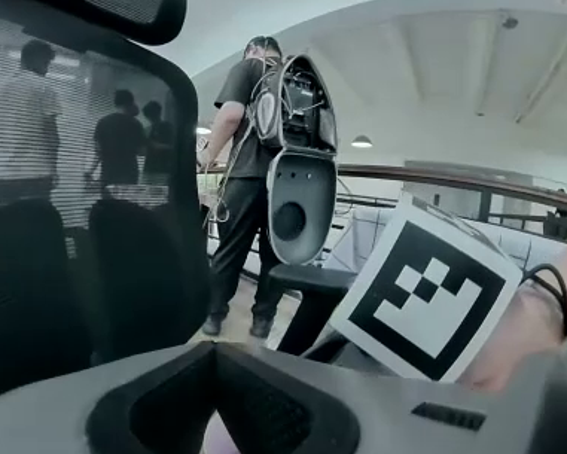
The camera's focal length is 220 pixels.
Give the depth of the point at (69, 100) relative to the camera.
a: 93 millimeters b: 164 millimeters
Answer: b
Give the 3D distance separating the point at (18, 247) and the point at (210, 48).
a: 13015 millimeters b: 26437 millimeters c: 3154 millimeters d: 6407 millimeters
Answer: c
From where this photo was taken, how far away is the point at (350, 256)?
a: 277 millimeters b: 162 millimeters c: 474 millimeters d: 94 millimeters
Answer: c
Would the point at (241, 55) be more than 3000 millimeters from the camera in this shot?
a: Yes b: No
Answer: b
what's the real distance the point at (350, 256) to the point at (161, 344)
a: 178 millimeters b: 387 millimeters
Answer: b
From the camera, how far is the point at (210, 48)?
a: 2273 millimeters b: 1494 millimeters
Answer: a
Which of these is closer to the viewer: the point at (161, 344) or the point at (18, 247)?
a: the point at (18, 247) b: the point at (161, 344)
Answer: a
